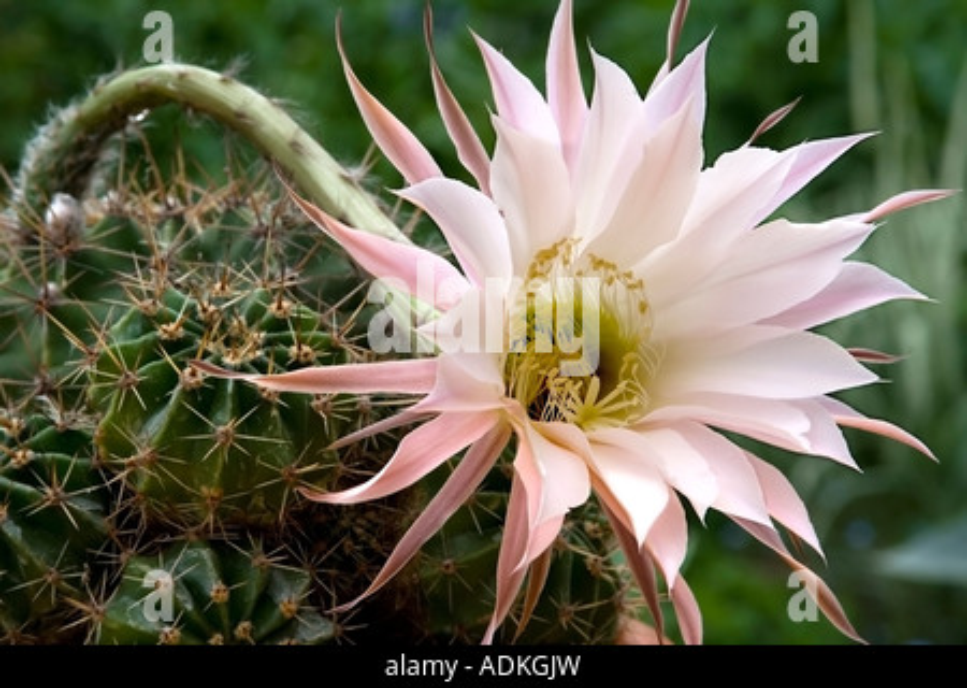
Estimate the distance from the camera to the white petal at (763,366). (Unit: cm)
41.6 centimetres
Q: distance between the white petal at (763,366) and the flower petal at (342,377)? (Unit: cm)
7.7 centimetres
The flower center is less than 75 centimetres from camera, true? (yes/no)
yes
Is the distance from the camera to the point at (82,241) smaller than the distance from the camera to the flower petal at (342,377)? (yes/no)
no
Tell me how far into the scene the green cactus body at (211,416) sits, measured from the camera. (Unit: cm)
43.1 centimetres
The flower center at (581,340) to the green cactus body at (211,416), how far? (Unit: cm)
7.0 centimetres
Estimate, in the real 3D scene, the distance from the cactus at (213,598) to the point at (243,463). (Unit: cm)
2.5 centimetres
How far does the camera sit from the cactus at (213,598)? (Unit: cm)
42.9 centimetres
